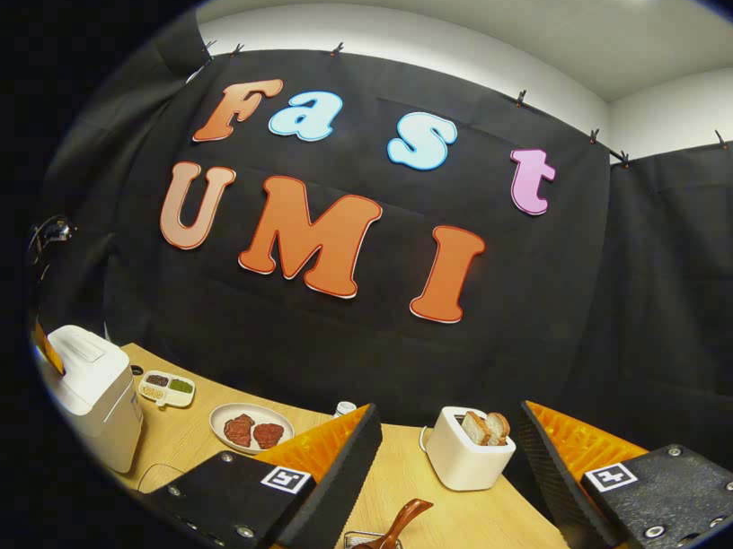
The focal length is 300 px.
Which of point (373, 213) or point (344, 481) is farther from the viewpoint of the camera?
point (373, 213)

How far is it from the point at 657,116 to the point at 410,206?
2.08m

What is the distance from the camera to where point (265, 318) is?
32.62 inches

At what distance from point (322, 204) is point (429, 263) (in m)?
0.37

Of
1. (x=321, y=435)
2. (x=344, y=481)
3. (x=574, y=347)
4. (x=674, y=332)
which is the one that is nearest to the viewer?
(x=344, y=481)

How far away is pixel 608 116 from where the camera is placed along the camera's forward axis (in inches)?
55.39

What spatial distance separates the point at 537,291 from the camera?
2.690 ft

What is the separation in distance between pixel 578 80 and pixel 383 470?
313.6 cm

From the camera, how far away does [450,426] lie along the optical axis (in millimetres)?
498

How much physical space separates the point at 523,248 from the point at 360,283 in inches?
21.06

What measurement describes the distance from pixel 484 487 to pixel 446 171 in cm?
97.8

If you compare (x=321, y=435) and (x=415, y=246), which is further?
(x=415, y=246)

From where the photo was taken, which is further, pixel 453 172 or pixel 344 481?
pixel 453 172

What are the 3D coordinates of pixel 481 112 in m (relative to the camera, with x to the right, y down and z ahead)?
(0.375, -0.697, 0.853)

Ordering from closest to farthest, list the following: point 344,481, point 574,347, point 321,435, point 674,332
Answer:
point 344,481 < point 321,435 < point 674,332 < point 574,347

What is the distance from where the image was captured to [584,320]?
81.3cm

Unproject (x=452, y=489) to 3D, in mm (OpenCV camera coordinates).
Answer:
(128, 491, 405)

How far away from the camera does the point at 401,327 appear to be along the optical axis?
82.0 cm

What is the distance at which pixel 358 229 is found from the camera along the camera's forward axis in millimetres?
820

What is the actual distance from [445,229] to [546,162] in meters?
0.54

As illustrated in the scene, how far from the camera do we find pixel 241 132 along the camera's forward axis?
83.1cm

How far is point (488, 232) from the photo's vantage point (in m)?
0.83

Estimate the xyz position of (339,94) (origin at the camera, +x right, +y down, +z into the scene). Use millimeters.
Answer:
(-153, -715, 839)
